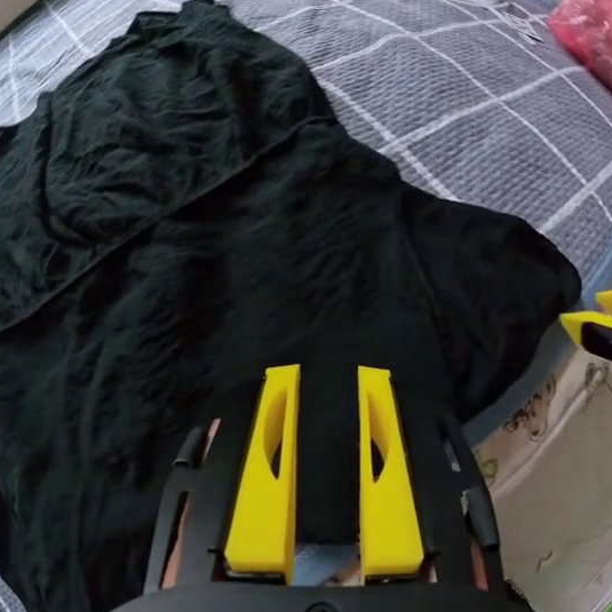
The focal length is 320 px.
How far does the camera sit from the black dress at (174, 248)?
Answer: 26.7 centimetres, roughly.
What depth would a depth sensor at the camera report for the spot at pixel (346, 306)?
Answer: About 24.3 centimetres from the camera.
distance from the black dress at (174, 248) to the spot at pixel (327, 212)?
Answer: Around 13.3 centimetres, point to point.
In this photo, does the spot at pixel (55, 223) lie less than 20 centimetres from the point the shot was taken from? (Y/N)
Answer: N
For this image, is the spot at pixel (111, 347) less than 60 centimetres away from the camera? (Y/N)
Answer: Y
Give the depth of the spot at pixel (452, 231) relative to the camera.
Answer: Roughly 25.5 centimetres from the viewpoint.
